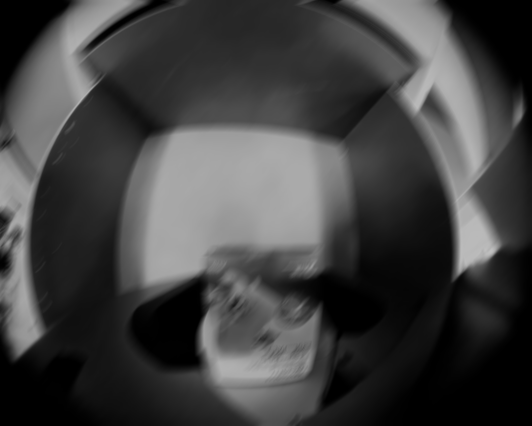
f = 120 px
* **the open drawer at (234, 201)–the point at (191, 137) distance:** 9 centimeters
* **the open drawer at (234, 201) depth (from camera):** 11 centimeters
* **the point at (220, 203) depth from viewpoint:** 11 centimeters
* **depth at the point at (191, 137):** 12 centimeters
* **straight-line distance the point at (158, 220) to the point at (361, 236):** 20 centimeters
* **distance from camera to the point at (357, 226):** 11 centimeters
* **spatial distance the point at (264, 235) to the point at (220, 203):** 5 centimeters
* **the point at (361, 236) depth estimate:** 11 centimeters
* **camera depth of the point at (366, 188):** 10 centimeters
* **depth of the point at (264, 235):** 11 centimeters
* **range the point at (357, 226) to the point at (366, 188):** 4 centimeters
